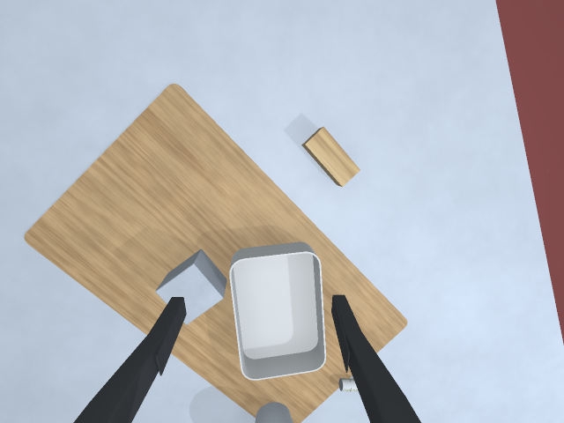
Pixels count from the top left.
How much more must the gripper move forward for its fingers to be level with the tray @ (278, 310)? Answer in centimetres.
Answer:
22.4 cm.
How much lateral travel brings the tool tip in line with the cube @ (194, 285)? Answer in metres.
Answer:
Left 0.093 m.
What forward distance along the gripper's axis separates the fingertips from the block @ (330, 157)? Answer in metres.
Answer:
0.257 m.
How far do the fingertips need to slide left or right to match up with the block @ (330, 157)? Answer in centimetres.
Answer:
Right 7.9 cm.
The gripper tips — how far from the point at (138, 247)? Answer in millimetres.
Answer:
310 mm.
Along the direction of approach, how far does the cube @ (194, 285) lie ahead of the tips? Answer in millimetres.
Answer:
176 mm.
